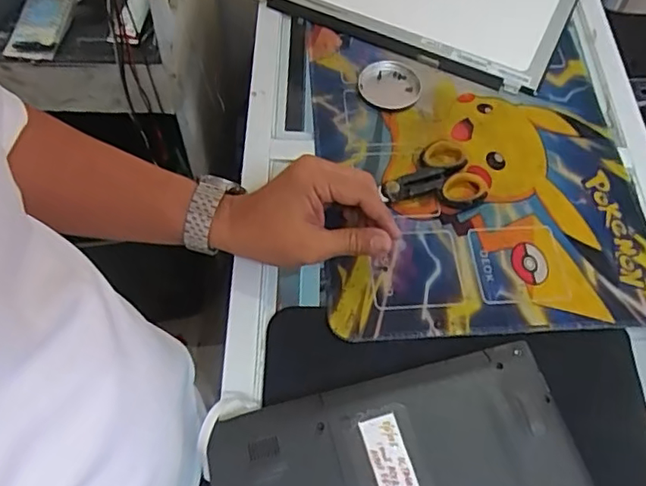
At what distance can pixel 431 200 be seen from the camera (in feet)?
1.695

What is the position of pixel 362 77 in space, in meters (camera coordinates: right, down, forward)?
(0.041, -0.169, 0.589)

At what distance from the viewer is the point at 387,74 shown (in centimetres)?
59.0

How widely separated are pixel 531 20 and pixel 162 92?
2.103ft

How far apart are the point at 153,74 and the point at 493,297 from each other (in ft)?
2.562

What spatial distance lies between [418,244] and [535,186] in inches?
5.03

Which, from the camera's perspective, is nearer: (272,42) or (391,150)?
(391,150)

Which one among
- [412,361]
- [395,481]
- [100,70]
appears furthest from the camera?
[100,70]

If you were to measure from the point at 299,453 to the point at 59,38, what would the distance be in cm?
94.5

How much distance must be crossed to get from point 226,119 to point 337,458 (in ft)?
3.297

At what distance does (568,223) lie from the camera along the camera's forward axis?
0.514 meters

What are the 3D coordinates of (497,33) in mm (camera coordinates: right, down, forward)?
(236, -284, 783)

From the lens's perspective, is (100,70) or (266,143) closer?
(266,143)

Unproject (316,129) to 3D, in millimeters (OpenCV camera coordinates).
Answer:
(-6, -110, 562)

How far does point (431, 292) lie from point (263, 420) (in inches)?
6.72

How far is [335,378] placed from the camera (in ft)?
1.433

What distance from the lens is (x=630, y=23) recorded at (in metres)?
1.058

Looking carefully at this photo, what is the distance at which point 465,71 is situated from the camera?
0.597m

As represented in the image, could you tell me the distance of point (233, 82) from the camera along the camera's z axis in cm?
128.5

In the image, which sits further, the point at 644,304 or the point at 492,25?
the point at 492,25

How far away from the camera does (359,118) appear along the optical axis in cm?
56.8

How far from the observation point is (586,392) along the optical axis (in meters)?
0.440

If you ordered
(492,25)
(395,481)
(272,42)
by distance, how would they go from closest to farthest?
(395,481)
(272,42)
(492,25)
